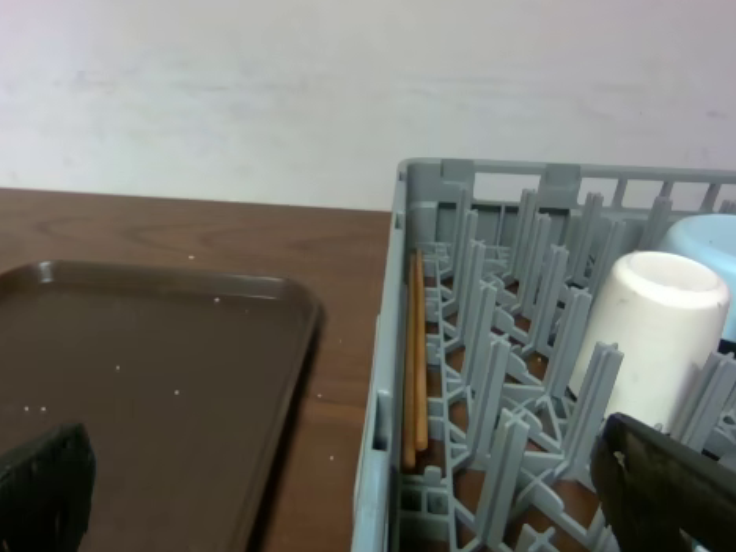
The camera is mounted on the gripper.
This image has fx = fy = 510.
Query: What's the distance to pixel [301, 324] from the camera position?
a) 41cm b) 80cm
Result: a
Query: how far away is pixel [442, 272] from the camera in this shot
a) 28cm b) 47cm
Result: b
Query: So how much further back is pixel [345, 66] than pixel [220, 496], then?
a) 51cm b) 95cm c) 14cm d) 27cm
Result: d
